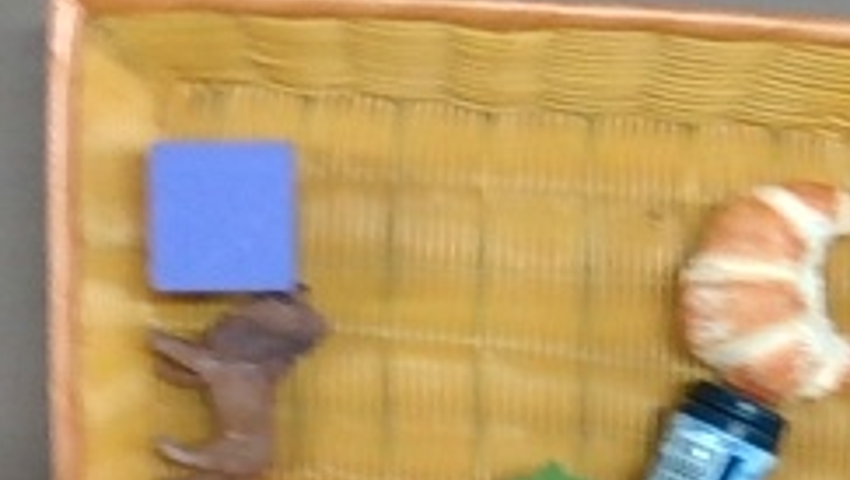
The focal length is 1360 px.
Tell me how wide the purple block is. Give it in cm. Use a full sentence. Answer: Measured across, the purple block comes to 6.1 centimeters.
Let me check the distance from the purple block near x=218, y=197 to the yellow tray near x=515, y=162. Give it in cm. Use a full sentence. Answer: The purple block near x=218, y=197 and the yellow tray near x=515, y=162 sit about 14.5 centimeters from each other.
